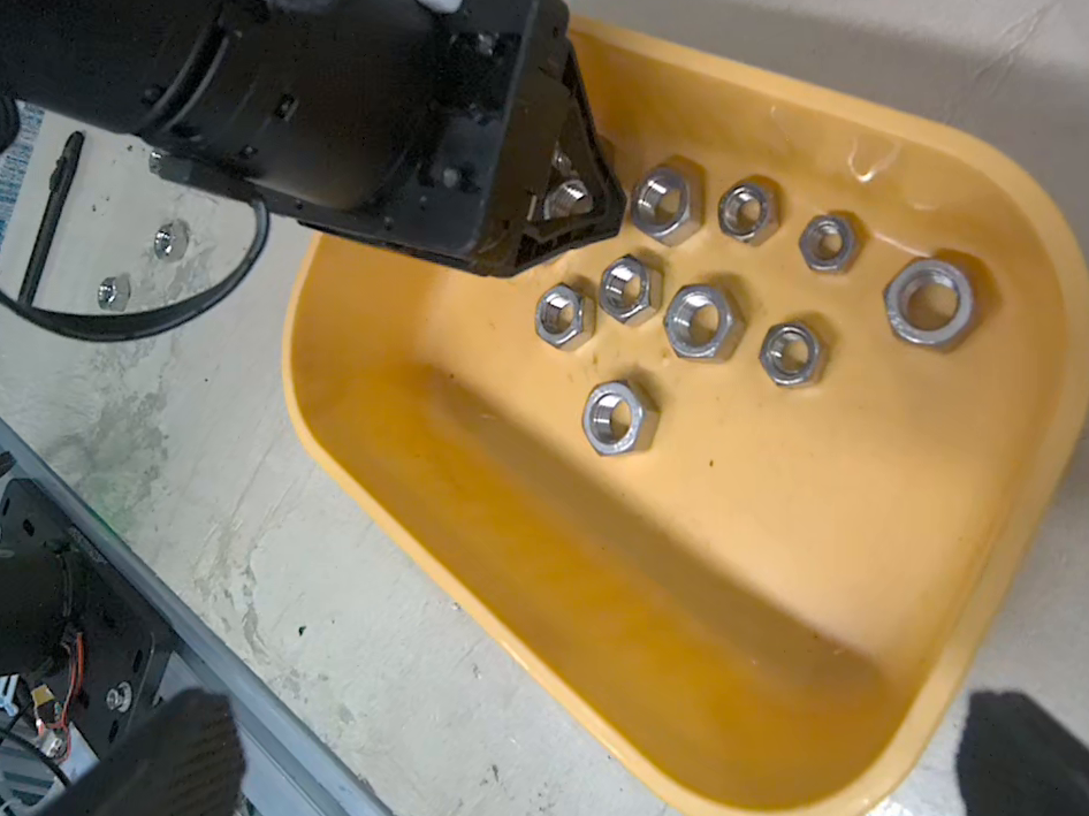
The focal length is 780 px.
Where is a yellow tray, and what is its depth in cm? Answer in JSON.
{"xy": [1046, 454], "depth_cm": 16.0}
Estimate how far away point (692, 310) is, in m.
0.27
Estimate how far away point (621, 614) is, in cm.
24.9
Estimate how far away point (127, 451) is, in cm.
45.6
